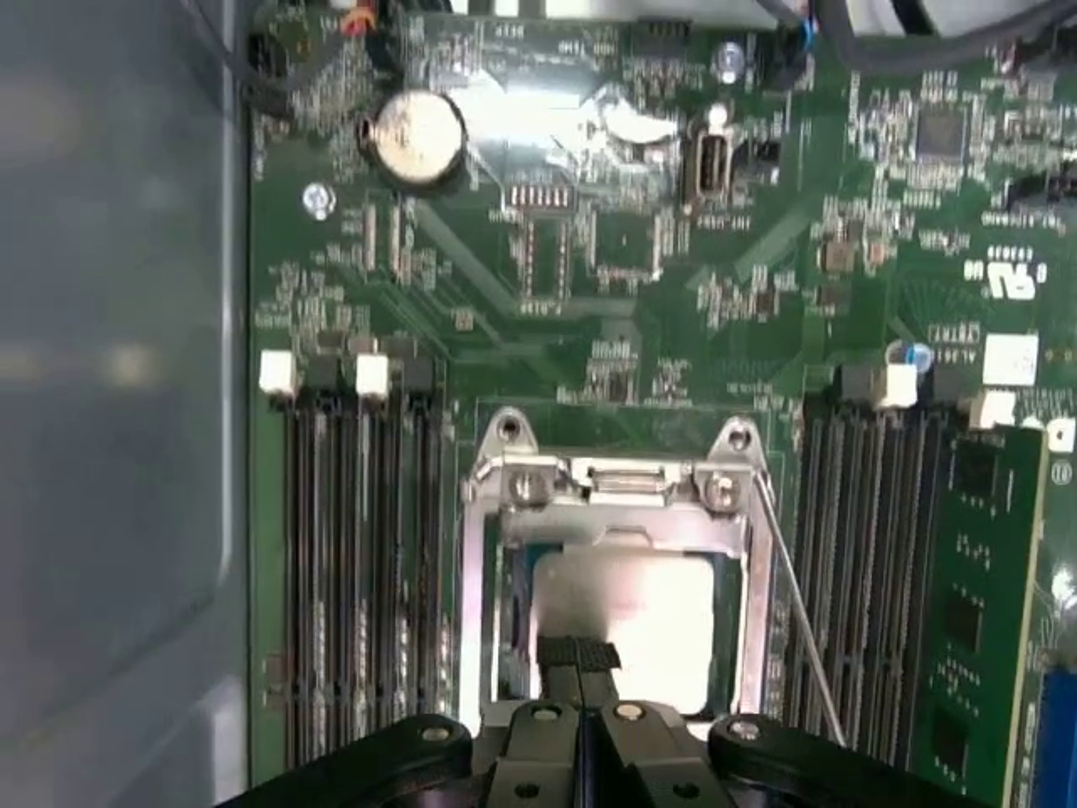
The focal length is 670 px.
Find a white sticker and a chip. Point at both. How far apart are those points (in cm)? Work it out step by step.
White sticker: at (1012, 354), depth ≈ 16.4 cm
Chip: at (939, 133), depth ≈ 15.9 cm
Gap in the image plane ≈ 5.7 cm
Depth gap = 16.4 − 15.9 = 0.5 cm
Distance = √(gap in the image plane² + depth gap²) = √(5.7² + 0.5²) = 5.7 cm
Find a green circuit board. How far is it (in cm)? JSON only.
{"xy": [633, 287], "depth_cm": 16.1}
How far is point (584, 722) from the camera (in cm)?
11.7
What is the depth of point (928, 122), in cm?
15.9
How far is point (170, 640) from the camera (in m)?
0.14
